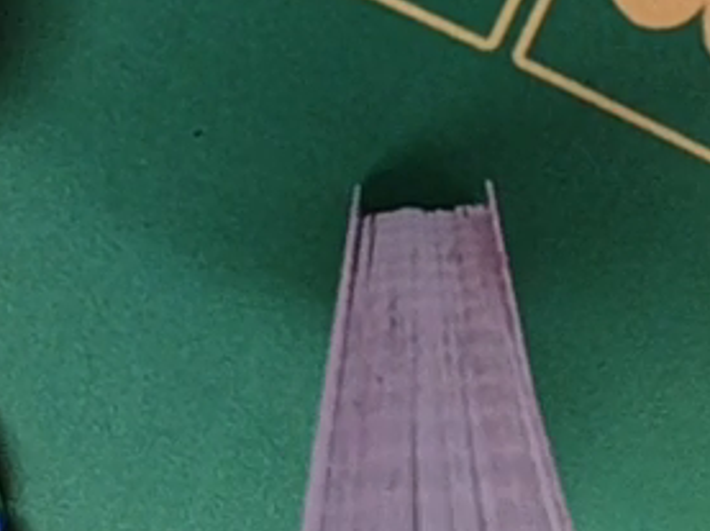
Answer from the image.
[INFO] the round green felt mat at (x=144, y=321) z distance from camera (cm): 12.8
[INFO] direct distance the round green felt mat at (x=144, y=321)–point (x=98, y=404) (cm): 1.7
[INFO] distance camera to point (x=103, y=91) (cm): 11.6
[INFO] camera range to point (x=96, y=273) (cm): 12.5
[INFO] point (x=98, y=404) depth from viewpoint (cm): 13.3
[INFO] point (x=103, y=491) range from camera (cm): 13.9
[INFO] point (x=308, y=447) depth (from camera) (cm): 13.5
